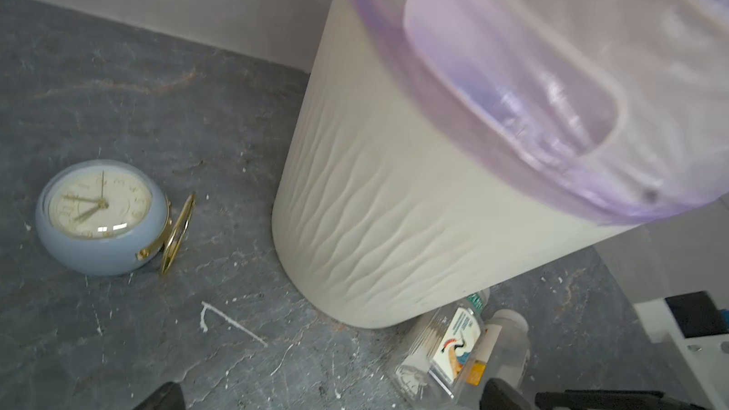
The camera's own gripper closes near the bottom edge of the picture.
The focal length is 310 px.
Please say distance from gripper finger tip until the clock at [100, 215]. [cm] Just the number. 24.0
